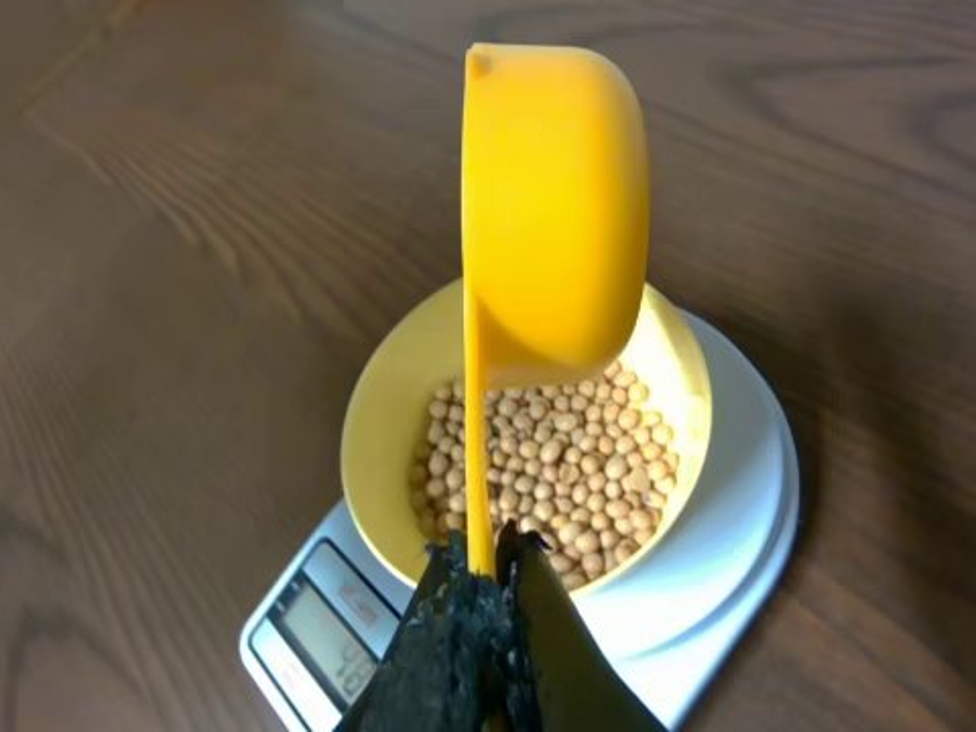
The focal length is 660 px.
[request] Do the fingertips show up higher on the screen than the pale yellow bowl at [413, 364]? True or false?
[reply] false
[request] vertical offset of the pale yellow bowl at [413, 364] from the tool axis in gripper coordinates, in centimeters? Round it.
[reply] down: 3 cm
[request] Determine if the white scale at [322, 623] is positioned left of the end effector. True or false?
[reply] true
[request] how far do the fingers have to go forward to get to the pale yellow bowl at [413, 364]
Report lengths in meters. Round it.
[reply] roughly 0.15 m
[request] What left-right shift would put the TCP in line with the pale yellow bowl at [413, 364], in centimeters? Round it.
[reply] left: 2 cm
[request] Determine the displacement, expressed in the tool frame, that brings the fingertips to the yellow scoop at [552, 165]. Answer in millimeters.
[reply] right: 13 mm, up: 56 mm, forward: 33 mm
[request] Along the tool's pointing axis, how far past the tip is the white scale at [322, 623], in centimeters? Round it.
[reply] roughly 12 cm
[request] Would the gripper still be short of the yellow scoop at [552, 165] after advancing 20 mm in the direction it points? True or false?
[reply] true
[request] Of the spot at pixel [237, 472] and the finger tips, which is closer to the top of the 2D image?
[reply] the spot at pixel [237, 472]
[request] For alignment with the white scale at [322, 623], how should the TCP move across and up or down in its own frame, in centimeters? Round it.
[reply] left: 6 cm, down: 13 cm
